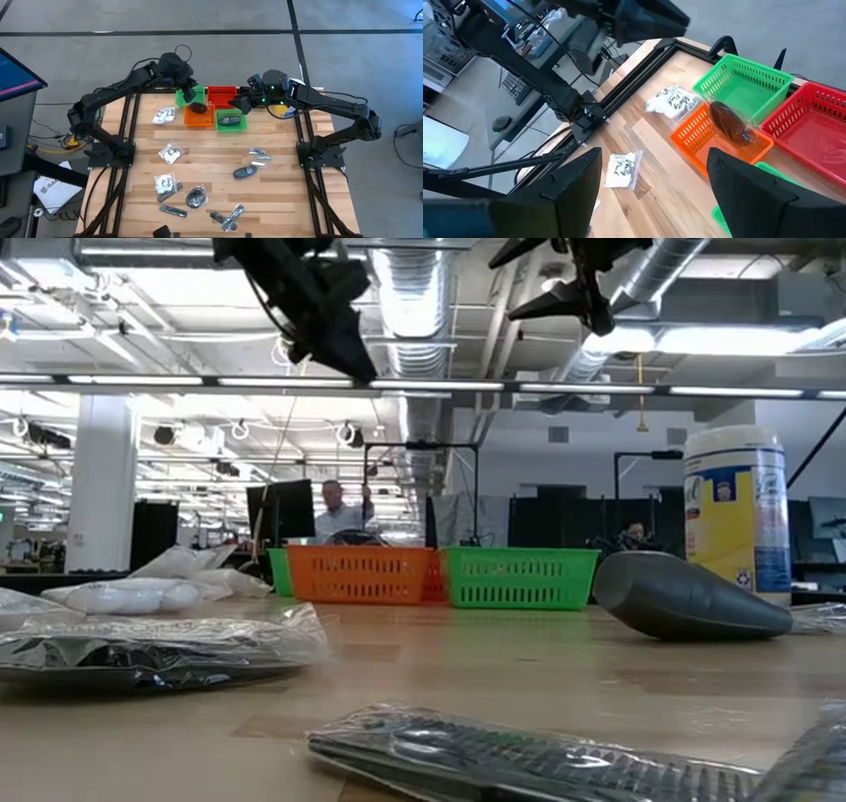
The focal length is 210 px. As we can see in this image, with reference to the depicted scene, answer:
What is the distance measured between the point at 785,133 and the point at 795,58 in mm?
1278

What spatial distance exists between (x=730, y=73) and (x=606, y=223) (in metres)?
0.441

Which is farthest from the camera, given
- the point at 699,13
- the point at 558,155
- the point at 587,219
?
the point at 699,13

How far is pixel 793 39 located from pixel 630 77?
133.7cm

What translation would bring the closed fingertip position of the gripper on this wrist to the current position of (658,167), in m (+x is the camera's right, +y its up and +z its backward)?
(0.044, -0.088, -0.374)

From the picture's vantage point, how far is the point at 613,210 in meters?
0.484

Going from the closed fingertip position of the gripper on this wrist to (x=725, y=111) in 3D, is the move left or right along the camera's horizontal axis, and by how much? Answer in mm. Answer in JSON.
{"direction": "right", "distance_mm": 150}

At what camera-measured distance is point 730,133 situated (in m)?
0.396

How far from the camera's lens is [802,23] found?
1.432 metres

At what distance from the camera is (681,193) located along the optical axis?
421 millimetres

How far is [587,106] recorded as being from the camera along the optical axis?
0.681m

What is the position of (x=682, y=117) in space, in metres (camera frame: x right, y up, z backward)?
(0.114, 0.006, -0.510)

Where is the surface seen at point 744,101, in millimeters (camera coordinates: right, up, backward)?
(231, 37, -447)

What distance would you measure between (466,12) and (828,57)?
1662 millimetres

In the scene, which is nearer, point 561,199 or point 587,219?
point 561,199

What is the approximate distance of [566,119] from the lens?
627 mm

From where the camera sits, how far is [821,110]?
0.356 m

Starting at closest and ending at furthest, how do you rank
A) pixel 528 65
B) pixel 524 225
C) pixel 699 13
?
pixel 524 225 < pixel 528 65 < pixel 699 13

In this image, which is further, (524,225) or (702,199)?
(702,199)

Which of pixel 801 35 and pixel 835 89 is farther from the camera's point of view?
pixel 801 35

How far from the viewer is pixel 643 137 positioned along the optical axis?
556mm

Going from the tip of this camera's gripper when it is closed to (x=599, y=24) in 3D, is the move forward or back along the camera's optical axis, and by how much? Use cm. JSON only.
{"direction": "forward", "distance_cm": 11.7}

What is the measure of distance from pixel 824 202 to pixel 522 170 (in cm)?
87.4

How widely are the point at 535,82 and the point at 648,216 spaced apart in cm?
41.3

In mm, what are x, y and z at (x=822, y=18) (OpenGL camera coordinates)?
(1210, 649, -1371)

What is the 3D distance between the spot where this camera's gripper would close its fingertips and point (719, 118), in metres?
0.327

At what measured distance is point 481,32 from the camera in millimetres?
438
